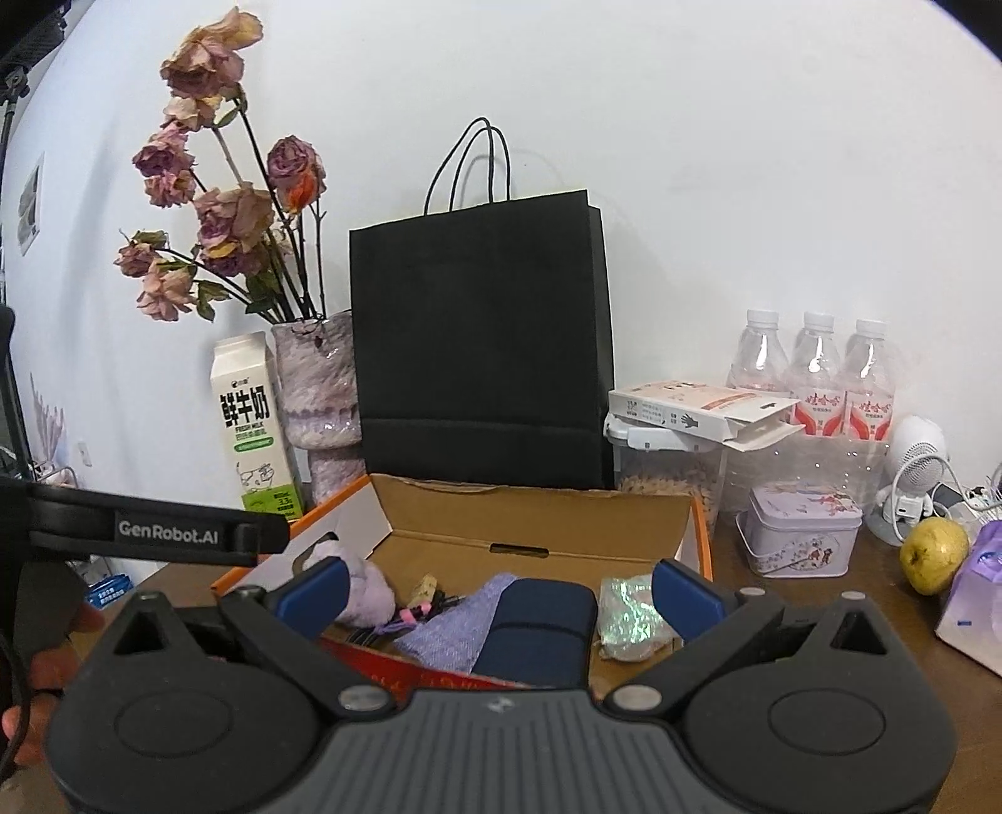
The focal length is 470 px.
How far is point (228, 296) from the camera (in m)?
0.446
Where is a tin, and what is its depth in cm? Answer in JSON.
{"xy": [799, 539], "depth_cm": 33.2}
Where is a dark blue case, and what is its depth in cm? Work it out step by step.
Location: (539, 627)
Edge pixels: (489, 627), (592, 639)
Size in the image = √((592 − 489)² + (639 − 627)²) = 104 px
Physical size ≈ 6.8 cm
Distance from the camera = focal length × physical size / size in the image = 470 × 6.8 / 104 = 30.7 cm
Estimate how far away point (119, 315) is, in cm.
77.2
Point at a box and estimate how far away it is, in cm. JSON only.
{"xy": [533, 520], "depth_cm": 42.4}
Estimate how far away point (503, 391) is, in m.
0.406
